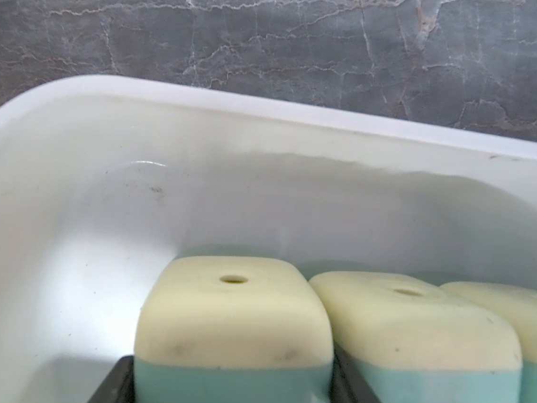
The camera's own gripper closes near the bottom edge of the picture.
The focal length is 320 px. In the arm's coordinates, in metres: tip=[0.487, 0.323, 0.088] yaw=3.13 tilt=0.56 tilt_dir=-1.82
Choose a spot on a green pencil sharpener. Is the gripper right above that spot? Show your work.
Green pencil sharpener: at (232, 392)
Going straight down, the gripper lands at: (231, 380)
Offset right in the picture ~ -0.003 m
Offset up in the picture ~ 0.006 m (measured in the arm's xy plane; from this camera angle, the point appears below the landing spot)
Picture right, in the arm's axes = (cos(yaw), sin(yaw)) = (cos(3.13), sin(3.13)) = (-1.000, 0.012)
Picture up, in the arm's axes = (-sin(yaw), cos(yaw)) = (-0.012, -1.000)
Move = offset right * picture right + offset up * picture up = -0.003 * (-1.000, 0.012) + 0.006 * (-0.012, -1.000) = (0.003, -0.006) m
Target = tip + move = (0.487, 0.323) + (0.003, -0.006) = (0.490, 0.317) m
Distance to move = sqrt(0.003**2 + (-0.006)**2) = 0.007 m
Lined up (within 0.02 m)? 0.007 < 0.02, so yes
